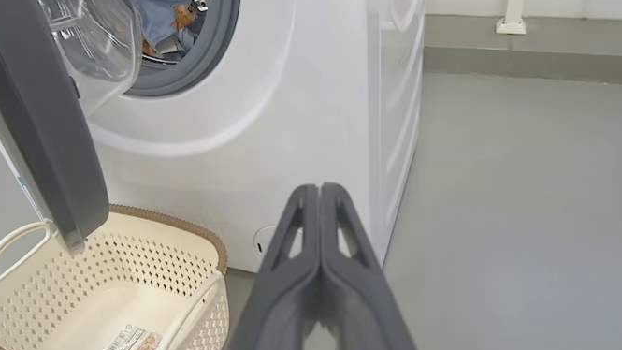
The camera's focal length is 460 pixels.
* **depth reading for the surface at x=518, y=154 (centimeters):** 87.9
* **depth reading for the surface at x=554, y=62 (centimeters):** 109.6
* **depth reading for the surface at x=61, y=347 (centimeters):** 61.5
